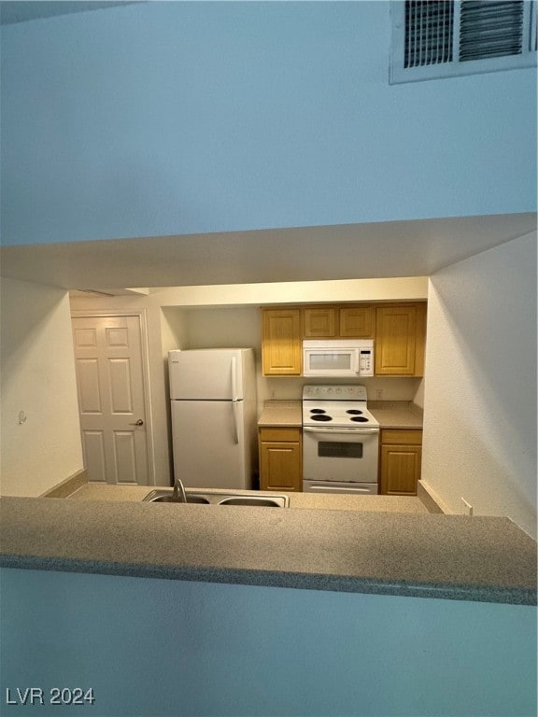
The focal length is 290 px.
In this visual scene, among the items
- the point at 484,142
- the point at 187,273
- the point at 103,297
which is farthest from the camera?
the point at 103,297

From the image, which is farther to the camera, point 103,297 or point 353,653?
point 103,297

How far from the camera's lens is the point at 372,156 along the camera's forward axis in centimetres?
63

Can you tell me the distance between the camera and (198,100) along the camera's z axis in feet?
2.20

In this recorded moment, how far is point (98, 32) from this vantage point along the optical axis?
690 millimetres

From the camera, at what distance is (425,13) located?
23.9 inches

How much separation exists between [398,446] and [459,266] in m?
2.08

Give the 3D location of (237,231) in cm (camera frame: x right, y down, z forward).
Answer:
(-7, -30, 68)

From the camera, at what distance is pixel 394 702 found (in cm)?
66

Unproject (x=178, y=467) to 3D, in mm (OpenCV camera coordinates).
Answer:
(-883, 1067, 2848)

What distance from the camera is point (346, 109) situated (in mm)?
630

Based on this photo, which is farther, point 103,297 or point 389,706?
point 103,297

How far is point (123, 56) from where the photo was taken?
0.68m

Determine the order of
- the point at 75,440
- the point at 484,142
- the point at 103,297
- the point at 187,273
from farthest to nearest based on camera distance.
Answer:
the point at 103,297 > the point at 75,440 > the point at 187,273 > the point at 484,142

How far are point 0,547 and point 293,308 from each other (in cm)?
266

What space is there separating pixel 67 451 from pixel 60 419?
0.18 metres

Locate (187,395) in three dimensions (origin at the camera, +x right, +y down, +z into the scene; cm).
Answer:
(-77, 35, 275)

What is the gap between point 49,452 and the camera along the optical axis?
135 centimetres

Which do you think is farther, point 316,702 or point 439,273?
point 439,273

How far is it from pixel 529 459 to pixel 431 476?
0.65 metres

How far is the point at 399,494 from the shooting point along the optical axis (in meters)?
2.72

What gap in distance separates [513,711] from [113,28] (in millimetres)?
1778

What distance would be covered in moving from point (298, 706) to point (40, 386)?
1450mm
